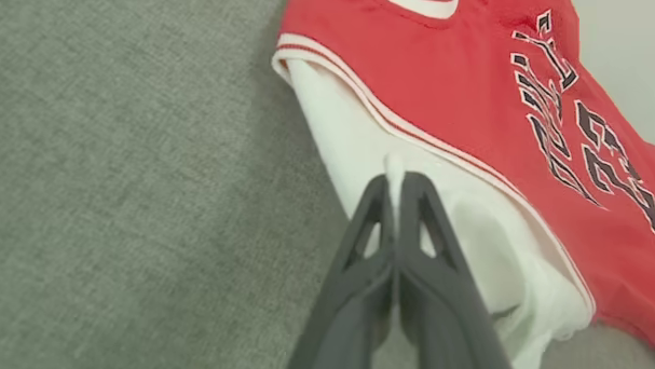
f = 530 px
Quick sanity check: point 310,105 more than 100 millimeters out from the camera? Yes.
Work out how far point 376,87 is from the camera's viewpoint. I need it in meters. 0.202
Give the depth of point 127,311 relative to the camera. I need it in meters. 0.128
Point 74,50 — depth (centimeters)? 14.8
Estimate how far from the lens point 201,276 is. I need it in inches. 5.5
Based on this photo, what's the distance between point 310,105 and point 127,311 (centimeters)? 8.4
